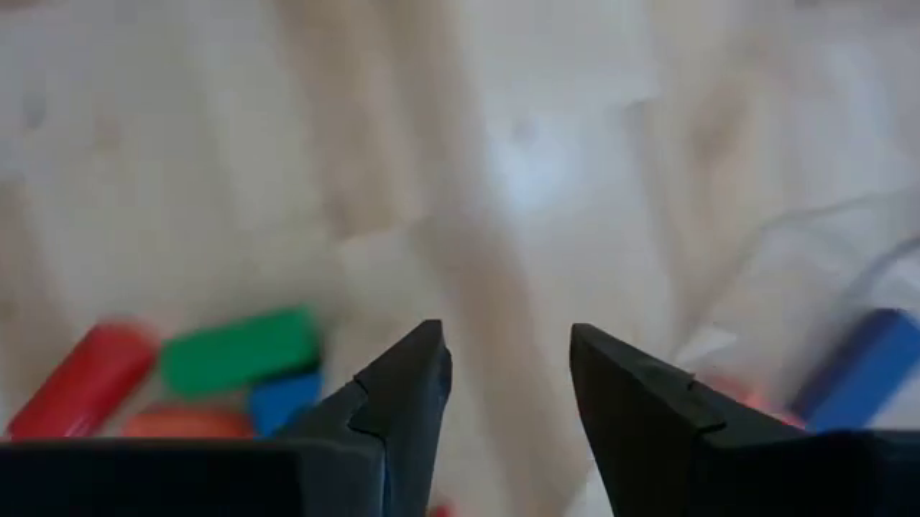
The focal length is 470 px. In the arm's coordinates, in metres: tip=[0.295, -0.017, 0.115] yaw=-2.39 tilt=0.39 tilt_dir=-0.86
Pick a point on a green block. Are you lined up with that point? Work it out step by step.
Green block: pixel (219, 358)
Spot straight below the gripper: (484, 308)
Error right in the picture ≈ -0.115 m
Error up in the picture ≈ -0.021 m
Picture right, in the arm's axes = (cos(yaw), sin(yaw)) = (cos(-2.39), sin(-2.39)) = (-0.731, -0.683)
Picture up, in the arm's axes = (-sin(yaw), cos(yaw)) = (0.683, -0.731)
Move = error right · picture right + error up · picture up = -0.115 · (-0.731, -0.683) + (-0.021) · (0.683, -0.731) = (0.070, 0.094) m
Target = tip + move = (0.295, -0.017) + (0.070, 0.094) = (0.365, 0.077) m
Distance to move = √(0.070² + 0.094²) = 0.117 m
Lined up (within 0.02 m)? 0.117 ≥ 0.02, so no
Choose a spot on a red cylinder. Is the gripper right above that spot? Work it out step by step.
Red cylinder: pixel (104, 371)
Spot straight below the gripper: (484, 308)
Error right in the picture ≈ -0.165 m
Error up in the picture ≈ -0.027 m
Picture right, in the arm's axes = (cos(yaw), sin(yaw)) = (cos(-2.39), sin(-2.39)) = (-0.731, -0.683)
Picture up, in the arm's axes = (-sin(yaw), cos(yaw)) = (0.683, -0.731)
Move = error right · picture right + error up · picture up = -0.165 · (-0.731, -0.683) + (-0.027) · (0.683, -0.731) = (0.102, 0.132) m
Target = tip + move = (0.295, -0.017) + (0.102, 0.132) = (0.397, 0.115) m
Distance to move = √(0.102² + 0.132²) = 0.167 m
Lined up (within 0.02 m)? 0.167 ≥ 0.02, so no
